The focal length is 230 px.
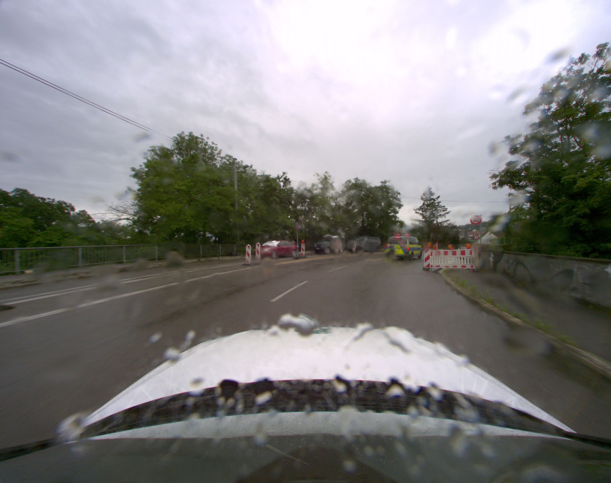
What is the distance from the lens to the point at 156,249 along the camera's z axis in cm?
1539

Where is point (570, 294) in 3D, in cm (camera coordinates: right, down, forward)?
(600, 124, 526)

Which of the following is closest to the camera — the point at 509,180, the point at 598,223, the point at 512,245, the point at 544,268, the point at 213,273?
the point at 544,268

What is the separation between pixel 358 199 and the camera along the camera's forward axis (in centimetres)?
3240

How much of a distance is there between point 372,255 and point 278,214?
10827mm

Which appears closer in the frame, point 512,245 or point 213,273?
point 213,273

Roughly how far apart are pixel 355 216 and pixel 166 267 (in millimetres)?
24360

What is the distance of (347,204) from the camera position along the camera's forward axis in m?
35.7

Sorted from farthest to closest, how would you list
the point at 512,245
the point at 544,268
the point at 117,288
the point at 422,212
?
the point at 422,212 → the point at 512,245 → the point at 117,288 → the point at 544,268

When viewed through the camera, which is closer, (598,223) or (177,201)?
(598,223)

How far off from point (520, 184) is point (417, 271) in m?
12.9

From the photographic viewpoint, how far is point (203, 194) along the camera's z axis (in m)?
18.2

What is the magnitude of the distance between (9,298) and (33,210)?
5438 cm

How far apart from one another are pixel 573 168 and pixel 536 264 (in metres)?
11.4

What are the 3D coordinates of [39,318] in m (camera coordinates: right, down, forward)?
(-5.24, 1.50, 4.43)

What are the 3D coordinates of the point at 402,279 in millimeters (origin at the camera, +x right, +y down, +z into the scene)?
(3824, 1584, 9429)

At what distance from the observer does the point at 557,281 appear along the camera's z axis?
222 inches

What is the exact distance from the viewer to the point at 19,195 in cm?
4252

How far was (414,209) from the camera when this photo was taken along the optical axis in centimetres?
4917

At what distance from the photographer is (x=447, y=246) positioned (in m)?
41.1

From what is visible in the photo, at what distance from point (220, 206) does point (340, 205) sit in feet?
62.0

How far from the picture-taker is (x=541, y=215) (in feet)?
52.7

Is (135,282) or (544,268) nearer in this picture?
(544,268)
